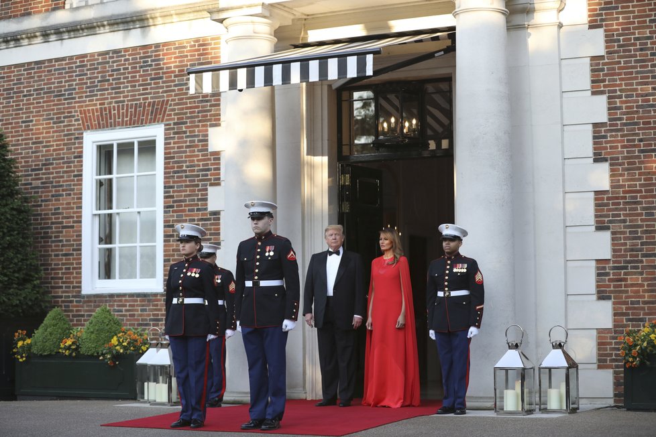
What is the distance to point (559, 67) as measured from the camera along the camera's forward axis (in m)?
10.5

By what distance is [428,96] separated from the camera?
11.8m

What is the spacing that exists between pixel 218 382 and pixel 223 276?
1.14m

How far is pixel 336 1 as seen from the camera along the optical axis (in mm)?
11156

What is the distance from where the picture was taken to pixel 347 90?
39.9ft

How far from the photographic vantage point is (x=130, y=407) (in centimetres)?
1054

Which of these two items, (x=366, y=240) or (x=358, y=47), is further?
(x=366, y=240)

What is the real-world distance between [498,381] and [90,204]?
6.35 meters

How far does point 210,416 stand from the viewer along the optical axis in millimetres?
9469

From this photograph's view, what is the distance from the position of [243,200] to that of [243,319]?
2.73m

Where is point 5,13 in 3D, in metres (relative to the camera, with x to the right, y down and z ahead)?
(-4.52, -2.88, 13.88)

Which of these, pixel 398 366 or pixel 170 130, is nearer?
pixel 398 366

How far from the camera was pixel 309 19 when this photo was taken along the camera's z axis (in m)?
11.8

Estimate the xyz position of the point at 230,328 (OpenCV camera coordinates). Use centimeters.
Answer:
(-96, 109, 977)

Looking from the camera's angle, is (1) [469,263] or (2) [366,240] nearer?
(1) [469,263]

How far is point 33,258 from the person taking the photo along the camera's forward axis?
1306 cm

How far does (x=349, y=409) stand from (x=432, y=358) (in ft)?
18.8

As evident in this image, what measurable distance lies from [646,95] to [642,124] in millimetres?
302

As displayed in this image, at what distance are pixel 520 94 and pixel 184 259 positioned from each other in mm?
4137

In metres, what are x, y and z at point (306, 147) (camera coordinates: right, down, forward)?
(-0.25, -0.85, 11.77)

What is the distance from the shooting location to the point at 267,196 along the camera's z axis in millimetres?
11070
